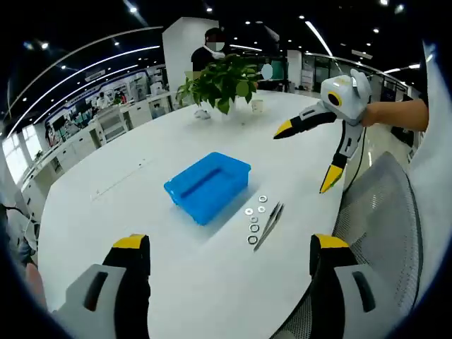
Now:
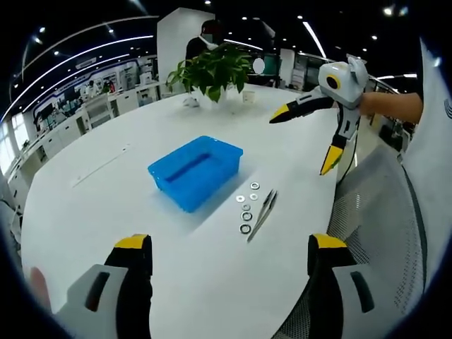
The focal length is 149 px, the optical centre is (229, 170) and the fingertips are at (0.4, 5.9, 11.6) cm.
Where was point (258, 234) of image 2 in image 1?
[264, 244]
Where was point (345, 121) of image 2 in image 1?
[347, 139]
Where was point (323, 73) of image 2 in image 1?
[324, 90]
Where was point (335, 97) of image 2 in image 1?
[337, 113]
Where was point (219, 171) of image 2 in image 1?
[230, 185]
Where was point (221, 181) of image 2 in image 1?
[231, 195]
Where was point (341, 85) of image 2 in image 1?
[342, 103]
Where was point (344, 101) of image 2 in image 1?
[346, 117]
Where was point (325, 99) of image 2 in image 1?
[328, 114]
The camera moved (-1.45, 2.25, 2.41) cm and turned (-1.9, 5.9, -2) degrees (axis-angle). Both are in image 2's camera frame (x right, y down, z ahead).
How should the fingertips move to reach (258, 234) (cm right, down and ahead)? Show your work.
Same point in image 1: (264, 244)
Lens distortion: too large to triangulate
Estimated depth ≈ 22.1 cm
Right of the camera ≈ 4.8 cm
Down from the camera ≈ 10.3 cm
From the fingertips = (right, down, depth) - fingertips = (4.8, 10.3, 22.1) - (0.4, 5.9, 11.6) = (4.4, 4.4, 10.5) cm
Between the fingers? no
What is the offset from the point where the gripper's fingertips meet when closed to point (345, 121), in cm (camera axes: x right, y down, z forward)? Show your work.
Same point in image 1: (347, 139)
Lens distortion: too large to triangulate
Estimated depth ≈ 17.7 cm
Right of the camera ≈ 18.9 cm
Down from the camera ≈ -7.8 cm
From the fingertips = (right, down, depth) - fingertips = (18.9, -7.8, 17.7) - (0.4, 5.9, 11.6) = (18.5, -13.7, 6.1) cm
Between the fingers? no
